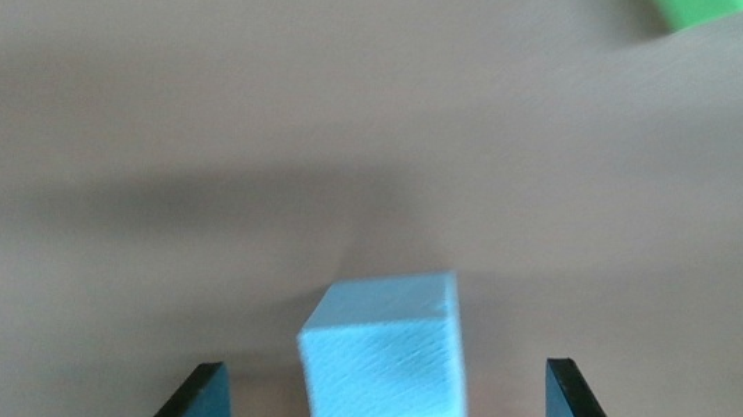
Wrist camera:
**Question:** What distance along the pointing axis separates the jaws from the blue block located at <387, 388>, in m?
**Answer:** approximately 0.041 metres

